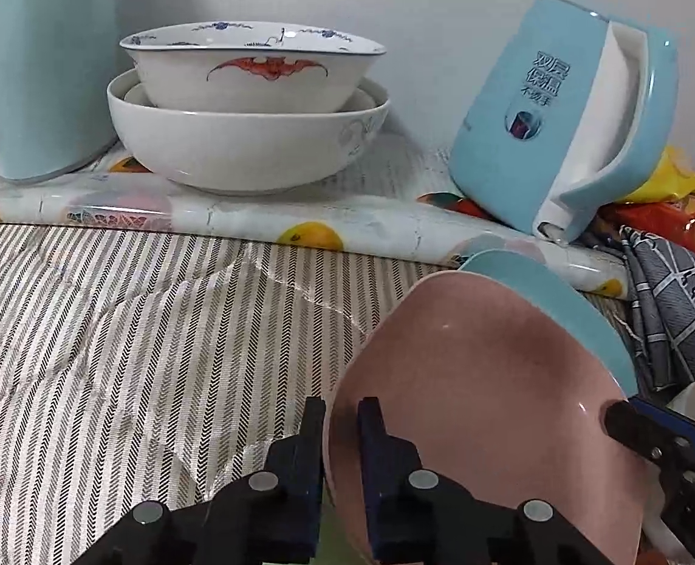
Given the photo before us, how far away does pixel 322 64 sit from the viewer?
6.65 inches

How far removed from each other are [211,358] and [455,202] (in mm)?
229

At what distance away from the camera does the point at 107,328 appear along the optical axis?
0.526 feet

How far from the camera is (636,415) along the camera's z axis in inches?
4.75

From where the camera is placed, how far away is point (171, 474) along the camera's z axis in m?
0.126

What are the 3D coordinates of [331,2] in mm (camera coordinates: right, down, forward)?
(-13, -252, 266)

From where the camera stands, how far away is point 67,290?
0.168 m

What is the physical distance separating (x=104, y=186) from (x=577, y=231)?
362mm

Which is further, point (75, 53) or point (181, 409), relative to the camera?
point (75, 53)

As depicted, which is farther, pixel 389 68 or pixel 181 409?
pixel 389 68

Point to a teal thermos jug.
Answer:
(42, 31)

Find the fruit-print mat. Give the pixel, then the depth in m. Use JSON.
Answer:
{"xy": [255, 220], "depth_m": 0.205}

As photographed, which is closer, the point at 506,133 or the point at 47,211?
the point at 47,211

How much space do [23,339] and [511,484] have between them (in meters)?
0.250

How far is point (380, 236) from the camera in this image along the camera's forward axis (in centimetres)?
21.6

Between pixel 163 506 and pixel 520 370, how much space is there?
158 millimetres

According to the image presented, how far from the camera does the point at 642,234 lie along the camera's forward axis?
0.244 m

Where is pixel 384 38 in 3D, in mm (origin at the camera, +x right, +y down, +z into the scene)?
(35, -229, 295)

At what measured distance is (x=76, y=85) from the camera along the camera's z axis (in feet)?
0.624

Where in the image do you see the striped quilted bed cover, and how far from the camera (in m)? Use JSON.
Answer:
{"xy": [61, 329], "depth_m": 0.152}
